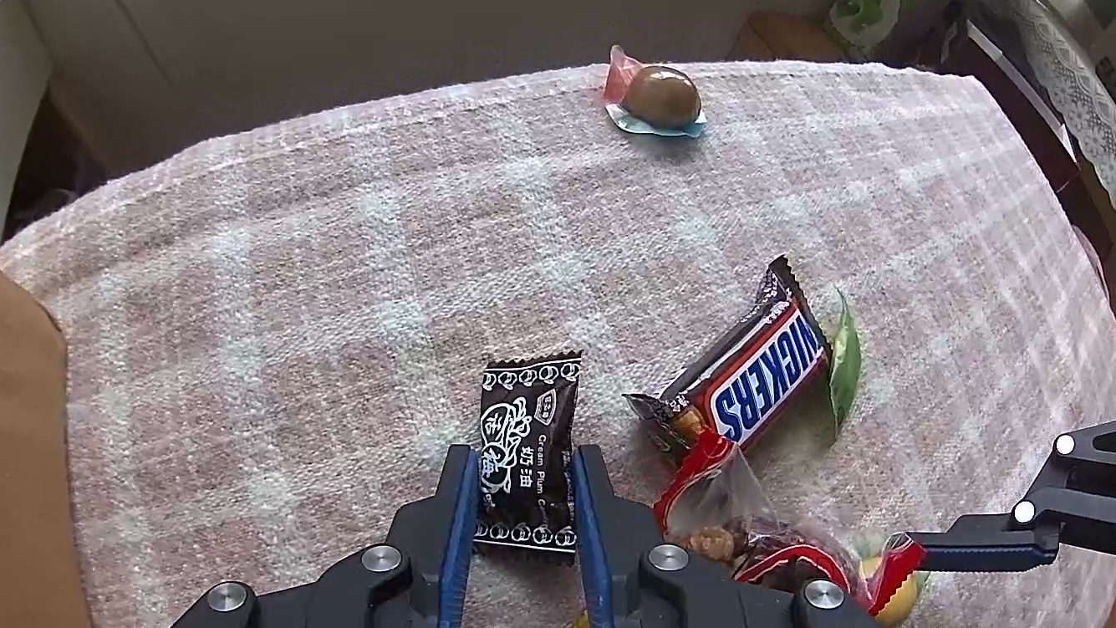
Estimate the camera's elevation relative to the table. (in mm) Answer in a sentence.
The camera is at 132mm.
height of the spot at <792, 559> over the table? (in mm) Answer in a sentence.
It's 36mm up.
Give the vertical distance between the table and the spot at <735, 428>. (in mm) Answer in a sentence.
Its height is 19mm.
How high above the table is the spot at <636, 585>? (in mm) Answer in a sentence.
Its height is 51mm.
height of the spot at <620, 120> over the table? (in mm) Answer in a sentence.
Its height is 0mm.
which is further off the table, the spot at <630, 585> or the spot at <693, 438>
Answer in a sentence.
The spot at <630, 585> is higher.
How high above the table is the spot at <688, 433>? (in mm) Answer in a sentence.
Its height is 18mm.
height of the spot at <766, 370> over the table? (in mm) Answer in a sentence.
Its height is 20mm.
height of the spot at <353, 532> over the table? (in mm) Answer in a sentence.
It's 0mm up.
